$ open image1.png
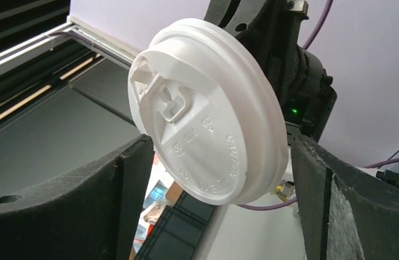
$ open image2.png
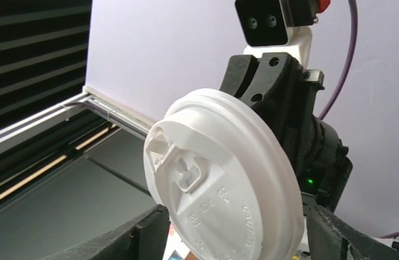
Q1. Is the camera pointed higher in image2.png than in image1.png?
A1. yes

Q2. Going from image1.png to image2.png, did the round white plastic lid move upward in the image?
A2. no

